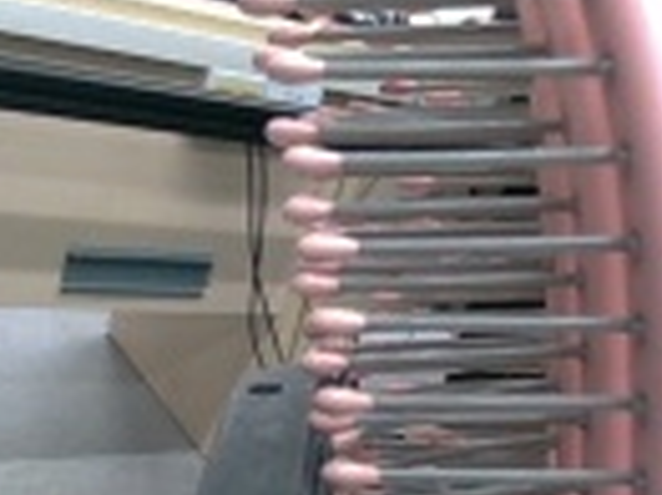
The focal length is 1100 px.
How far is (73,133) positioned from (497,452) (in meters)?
1.339

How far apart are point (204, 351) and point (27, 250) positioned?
0.479 meters

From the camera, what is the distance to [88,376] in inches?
78.02

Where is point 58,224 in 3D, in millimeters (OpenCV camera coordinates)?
(-346, -25, 1416)

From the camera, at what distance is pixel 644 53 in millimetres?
76

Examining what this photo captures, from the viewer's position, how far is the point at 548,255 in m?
0.082

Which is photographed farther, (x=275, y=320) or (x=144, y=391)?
(x=144, y=391)

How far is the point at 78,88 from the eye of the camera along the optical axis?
1.012 meters

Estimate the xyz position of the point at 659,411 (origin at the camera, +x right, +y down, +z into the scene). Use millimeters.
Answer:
(23, 11, 75)

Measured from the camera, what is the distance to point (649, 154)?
0.247ft

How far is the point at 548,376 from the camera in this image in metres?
0.086

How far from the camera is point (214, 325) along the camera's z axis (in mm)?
1789

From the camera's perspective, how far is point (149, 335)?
2.003 metres

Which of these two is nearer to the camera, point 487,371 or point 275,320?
point 487,371

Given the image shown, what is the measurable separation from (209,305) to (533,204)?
1509mm

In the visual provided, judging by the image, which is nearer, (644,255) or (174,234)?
(644,255)

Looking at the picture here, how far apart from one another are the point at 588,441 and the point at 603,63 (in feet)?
0.090

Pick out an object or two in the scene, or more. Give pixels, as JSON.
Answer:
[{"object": "bristles", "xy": [406, 467]}]
